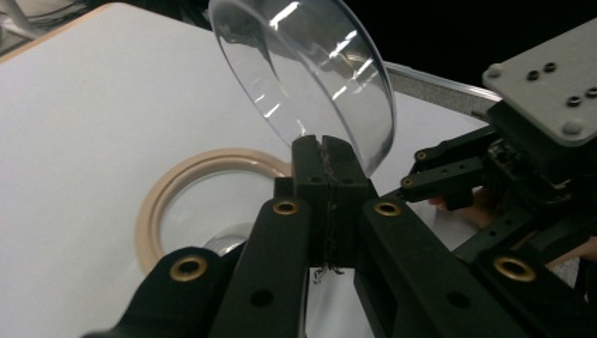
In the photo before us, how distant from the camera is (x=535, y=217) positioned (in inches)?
6.12

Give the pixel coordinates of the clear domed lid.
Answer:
[310,69]

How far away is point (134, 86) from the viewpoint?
32.2cm

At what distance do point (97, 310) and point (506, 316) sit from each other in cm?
22.7

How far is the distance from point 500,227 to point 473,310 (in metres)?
0.14

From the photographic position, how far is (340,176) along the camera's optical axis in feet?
0.29

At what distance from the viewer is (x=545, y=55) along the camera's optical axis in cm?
14.7

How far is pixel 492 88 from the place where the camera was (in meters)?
0.16

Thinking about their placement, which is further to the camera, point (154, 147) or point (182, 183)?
point (154, 147)

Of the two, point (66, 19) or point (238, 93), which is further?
point (66, 19)

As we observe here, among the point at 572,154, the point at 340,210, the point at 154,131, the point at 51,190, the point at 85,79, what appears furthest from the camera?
the point at 85,79

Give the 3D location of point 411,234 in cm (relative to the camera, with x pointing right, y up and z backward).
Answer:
(2.5, -1.4, -6.5)

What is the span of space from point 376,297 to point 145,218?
0.345 ft

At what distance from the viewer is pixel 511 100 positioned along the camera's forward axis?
0.15 metres

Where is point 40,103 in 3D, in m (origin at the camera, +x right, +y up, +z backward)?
(-0.253, 0.064, -0.298)

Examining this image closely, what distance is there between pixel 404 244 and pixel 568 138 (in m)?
0.11

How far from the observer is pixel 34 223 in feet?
0.74

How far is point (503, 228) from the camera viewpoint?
158mm
